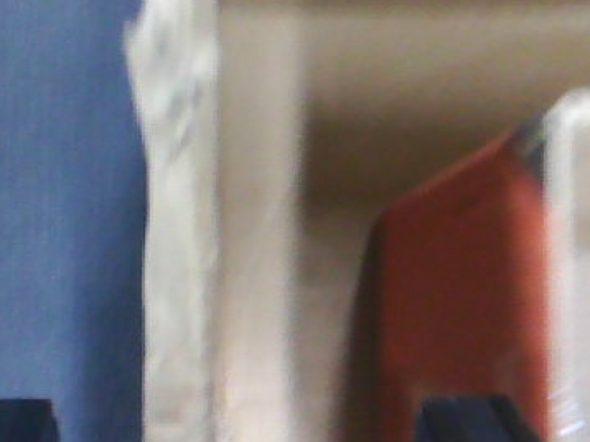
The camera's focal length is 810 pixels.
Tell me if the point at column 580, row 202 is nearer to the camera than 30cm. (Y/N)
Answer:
Y
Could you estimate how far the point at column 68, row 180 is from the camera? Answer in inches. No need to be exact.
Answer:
about 10in
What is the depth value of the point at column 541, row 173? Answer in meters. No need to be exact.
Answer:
about 0.16m
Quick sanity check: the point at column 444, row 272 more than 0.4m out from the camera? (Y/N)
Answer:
N
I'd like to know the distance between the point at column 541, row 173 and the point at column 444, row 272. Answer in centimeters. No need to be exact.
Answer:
about 5cm
